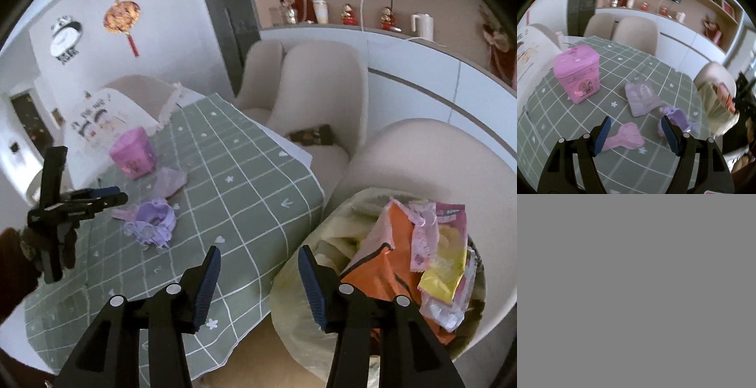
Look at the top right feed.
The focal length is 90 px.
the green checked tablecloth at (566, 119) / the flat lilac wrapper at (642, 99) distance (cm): 16.9
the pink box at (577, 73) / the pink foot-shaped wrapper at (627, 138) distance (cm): 13.5
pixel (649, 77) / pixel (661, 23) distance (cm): 81.2
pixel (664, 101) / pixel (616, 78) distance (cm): 13.3
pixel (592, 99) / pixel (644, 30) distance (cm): 76.7
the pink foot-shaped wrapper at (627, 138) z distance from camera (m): 0.148
